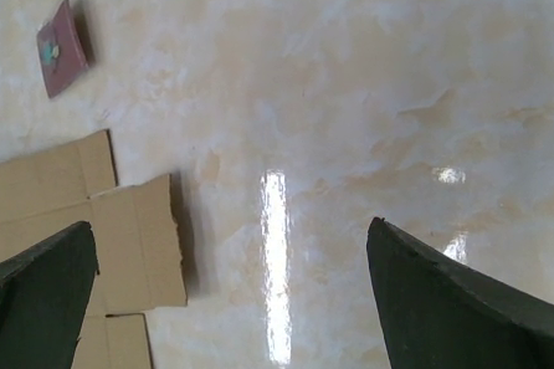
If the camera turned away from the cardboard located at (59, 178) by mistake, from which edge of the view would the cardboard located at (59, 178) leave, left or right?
left

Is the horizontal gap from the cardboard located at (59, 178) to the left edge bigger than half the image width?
no

